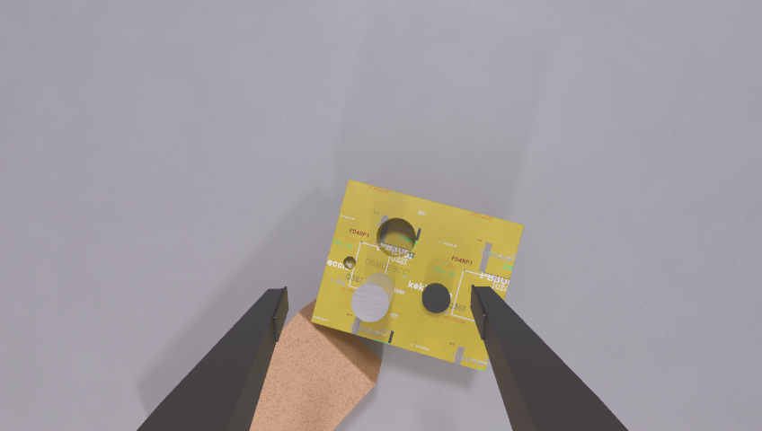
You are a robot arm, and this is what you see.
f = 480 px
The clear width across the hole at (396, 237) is 2.5cm.
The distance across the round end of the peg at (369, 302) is 2.0cm.
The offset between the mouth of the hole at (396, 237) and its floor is 2.6cm.
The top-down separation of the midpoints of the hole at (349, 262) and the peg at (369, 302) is 2.5cm.
